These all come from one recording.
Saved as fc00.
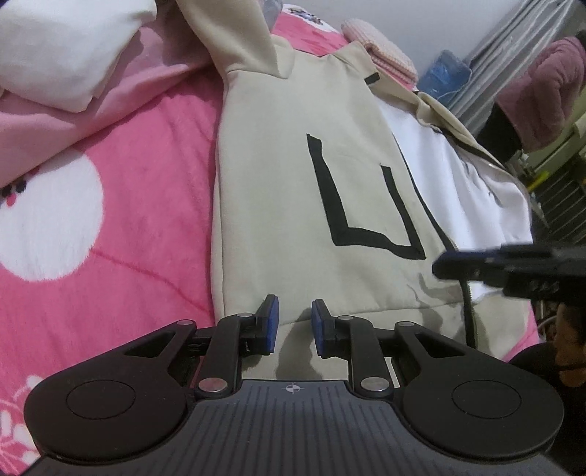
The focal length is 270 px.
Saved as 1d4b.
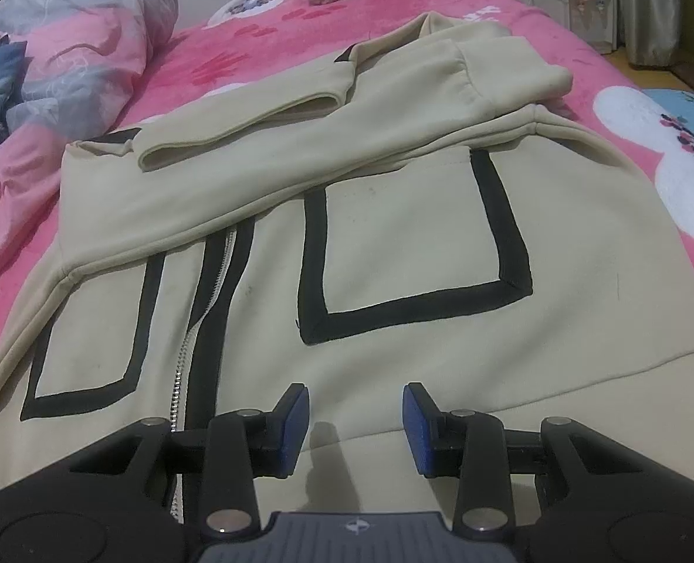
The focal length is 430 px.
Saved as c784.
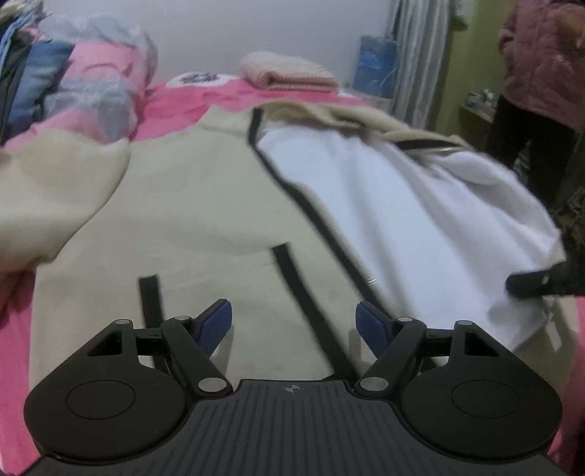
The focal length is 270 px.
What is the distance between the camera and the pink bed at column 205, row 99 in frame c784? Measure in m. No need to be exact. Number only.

0.55

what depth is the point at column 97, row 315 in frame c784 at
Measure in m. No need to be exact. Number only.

0.14

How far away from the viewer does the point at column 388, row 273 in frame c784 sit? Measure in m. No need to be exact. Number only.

0.22

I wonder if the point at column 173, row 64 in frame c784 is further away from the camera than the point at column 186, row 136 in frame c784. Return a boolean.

True

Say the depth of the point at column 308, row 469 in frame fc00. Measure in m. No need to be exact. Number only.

0.04

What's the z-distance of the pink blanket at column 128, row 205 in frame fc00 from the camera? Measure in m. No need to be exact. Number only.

0.15

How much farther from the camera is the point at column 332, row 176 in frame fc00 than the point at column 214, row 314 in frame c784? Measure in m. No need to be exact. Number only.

0.11

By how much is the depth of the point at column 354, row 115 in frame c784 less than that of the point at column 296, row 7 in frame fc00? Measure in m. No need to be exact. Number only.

0.31

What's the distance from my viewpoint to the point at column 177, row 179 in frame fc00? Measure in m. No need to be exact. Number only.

0.17

